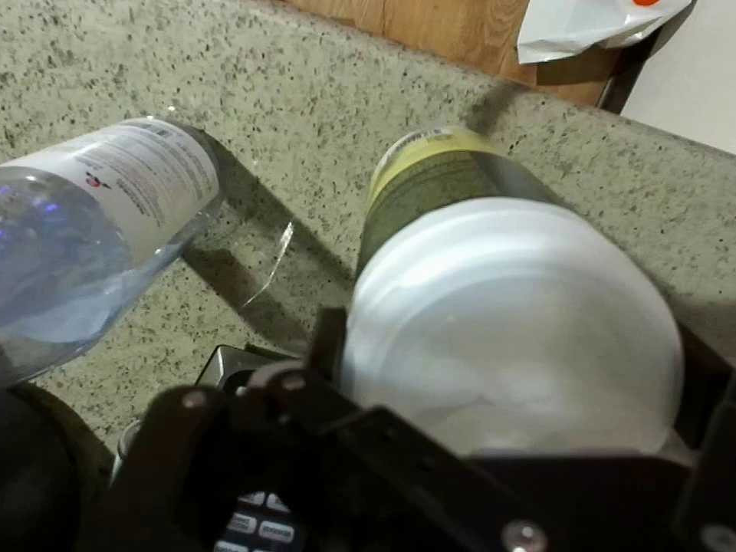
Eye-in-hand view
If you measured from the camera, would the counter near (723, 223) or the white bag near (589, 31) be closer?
the counter

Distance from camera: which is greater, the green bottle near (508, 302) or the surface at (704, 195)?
the surface at (704, 195)

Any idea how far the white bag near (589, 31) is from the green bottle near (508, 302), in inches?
around 37.0 inches

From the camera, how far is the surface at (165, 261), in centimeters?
around 29.0 centimeters

